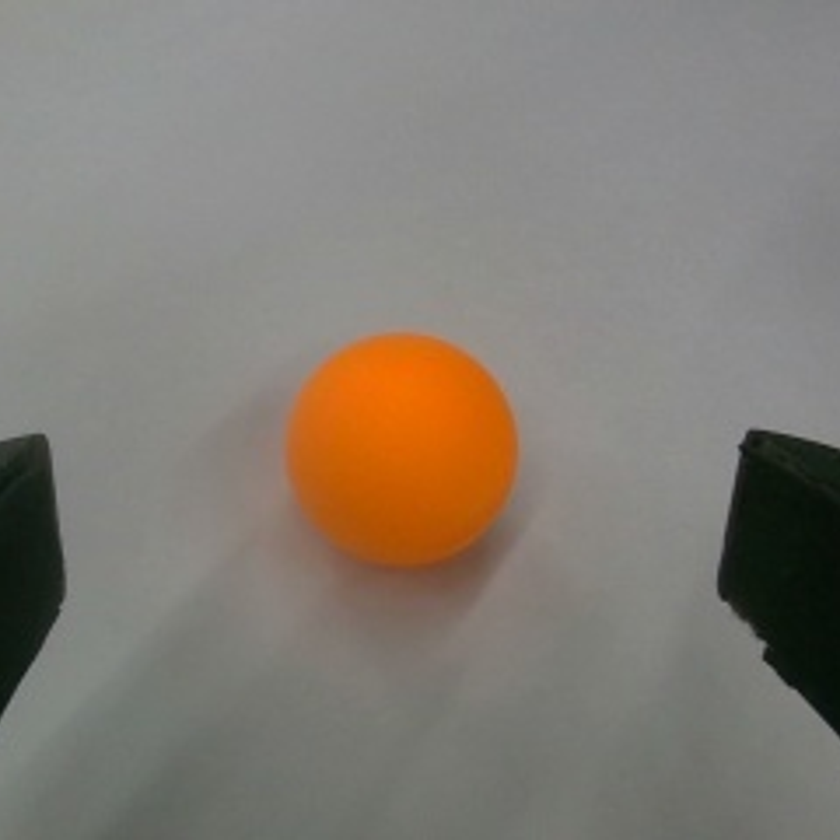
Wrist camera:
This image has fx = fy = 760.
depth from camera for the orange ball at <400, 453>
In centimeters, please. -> ~11.8 centimeters
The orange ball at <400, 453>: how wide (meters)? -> ~0.037 meters
